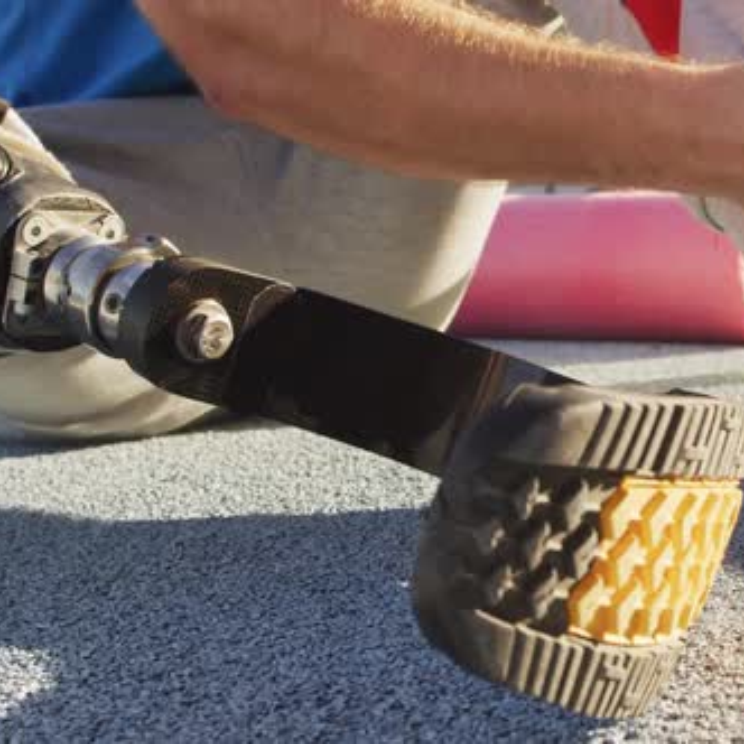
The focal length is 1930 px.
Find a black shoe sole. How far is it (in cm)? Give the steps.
Pixel: (583, 538)
Edges: (462, 664), (713, 400)
Size in the image = √((713 − 462)² + (664 − 400)²) = 364 px
True size ≈ 15.2 cm
Distance = focal length × true size ÷ size in the image = 1930 × 15.2 ÷ 364 = 80.6 cm
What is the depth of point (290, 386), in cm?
91.9
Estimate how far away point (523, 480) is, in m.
0.798
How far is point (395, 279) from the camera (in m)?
1.409
